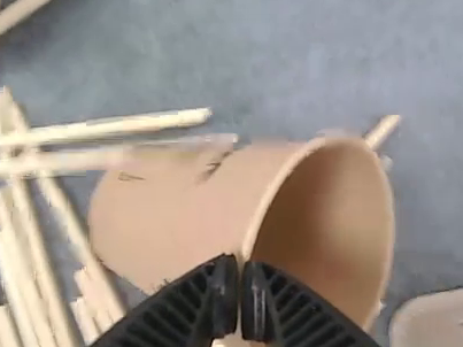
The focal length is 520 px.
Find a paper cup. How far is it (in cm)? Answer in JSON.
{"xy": [146, 210], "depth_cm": 18.6}
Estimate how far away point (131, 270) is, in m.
0.194
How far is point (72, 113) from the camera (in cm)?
21.6
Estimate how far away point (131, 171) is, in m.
0.208
